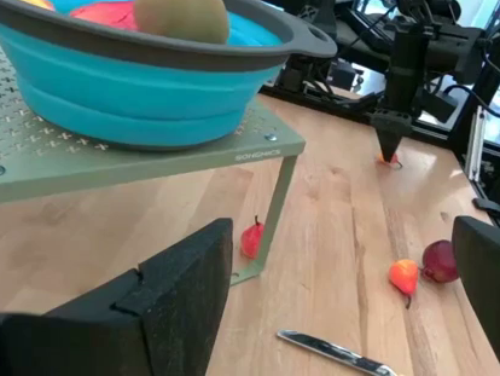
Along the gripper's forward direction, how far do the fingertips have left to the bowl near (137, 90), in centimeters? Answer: 9.4 centimeters.
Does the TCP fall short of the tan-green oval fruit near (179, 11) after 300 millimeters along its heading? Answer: No.
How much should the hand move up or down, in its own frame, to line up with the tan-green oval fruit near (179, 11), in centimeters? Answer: Up 6.0 centimeters.
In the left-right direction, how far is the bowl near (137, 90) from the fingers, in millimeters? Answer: Left 93 millimeters.
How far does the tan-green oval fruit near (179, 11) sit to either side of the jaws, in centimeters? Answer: Left 8.0 centimeters.
